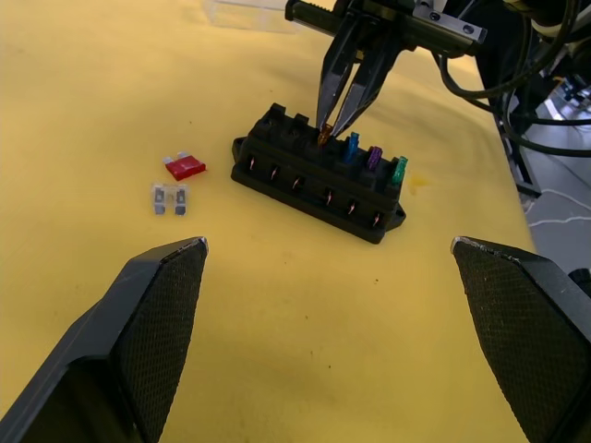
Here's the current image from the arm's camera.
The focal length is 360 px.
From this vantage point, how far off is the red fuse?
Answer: 207 millimeters, roughly.
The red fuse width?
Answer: About 17 millimeters, judging by the image.
